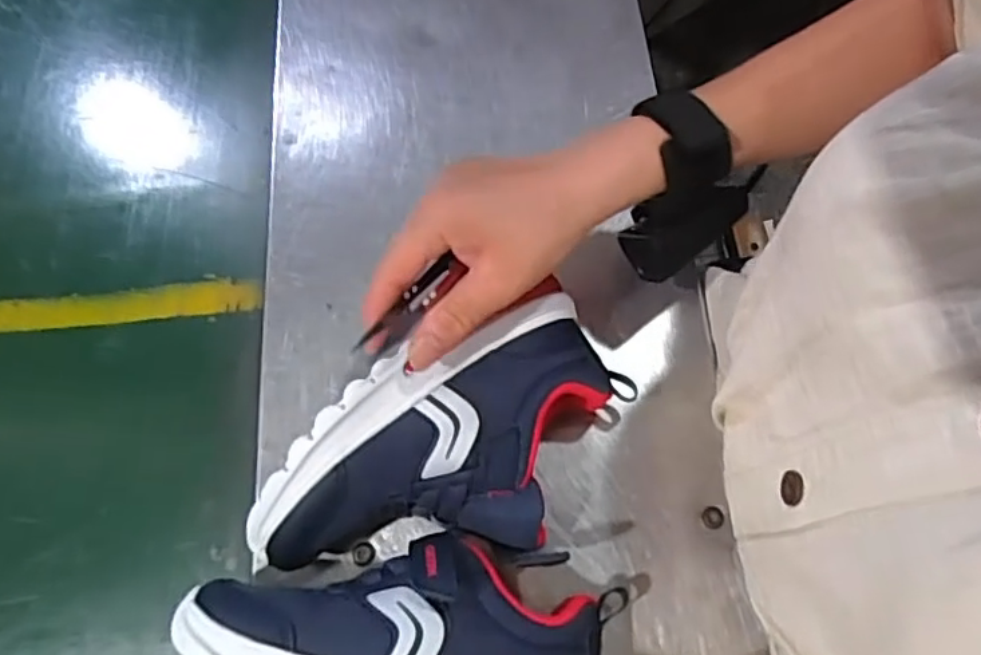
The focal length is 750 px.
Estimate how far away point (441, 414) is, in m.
0.340
